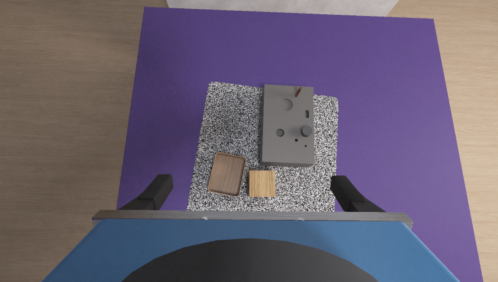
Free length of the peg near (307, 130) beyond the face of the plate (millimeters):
15 mm
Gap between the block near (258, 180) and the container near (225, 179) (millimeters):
10 mm
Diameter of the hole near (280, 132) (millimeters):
18 mm
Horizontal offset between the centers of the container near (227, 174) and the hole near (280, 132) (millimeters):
137 mm
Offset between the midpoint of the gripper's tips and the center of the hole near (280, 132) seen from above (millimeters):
144 mm
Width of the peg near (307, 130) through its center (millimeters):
21 mm
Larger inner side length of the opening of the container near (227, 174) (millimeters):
83 mm
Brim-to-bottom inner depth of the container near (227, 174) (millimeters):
23 mm
